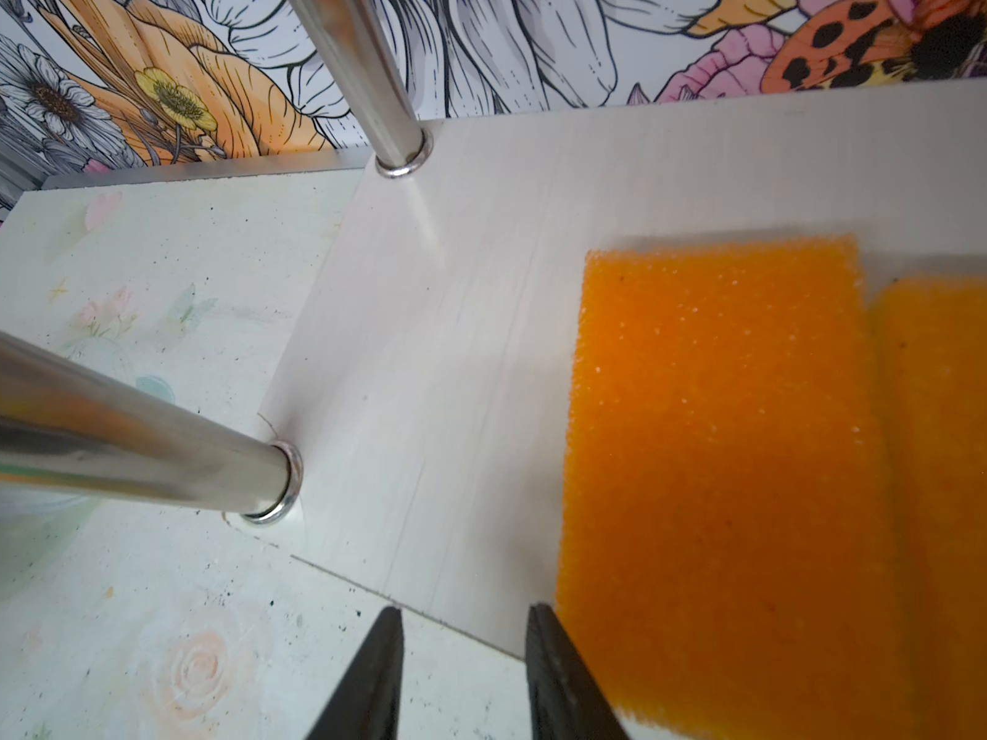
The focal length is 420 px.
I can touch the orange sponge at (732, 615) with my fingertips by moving 2.4 in to the right, 0.0 in up and 0.1 in forward.
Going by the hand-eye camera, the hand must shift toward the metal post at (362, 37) up.
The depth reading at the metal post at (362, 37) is 6.3 in.
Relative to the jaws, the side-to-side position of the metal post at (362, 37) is 1.6 in to the left.
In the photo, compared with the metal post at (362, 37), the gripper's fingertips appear lower.
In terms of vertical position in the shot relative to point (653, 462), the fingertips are further down.
